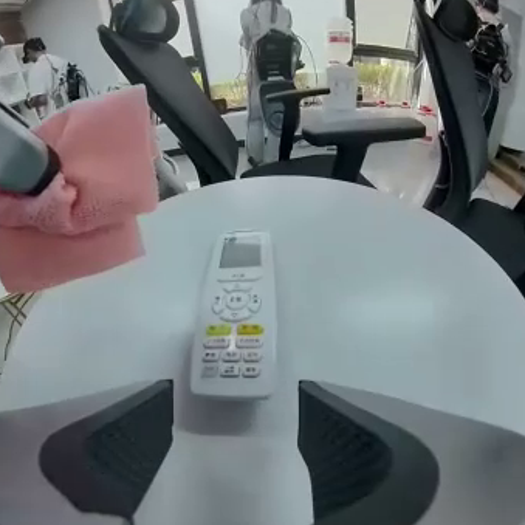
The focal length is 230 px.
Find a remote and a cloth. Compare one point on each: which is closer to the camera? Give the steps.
Remote: pixel (236, 316), depth: about 15.4 cm
Cloth: pixel (73, 195), depth: about 9.1 cm
Compare the depths: 9.1 < 15.4
Answer: cloth
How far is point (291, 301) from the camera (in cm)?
18.2
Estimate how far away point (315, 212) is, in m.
0.26
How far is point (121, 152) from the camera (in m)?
0.10
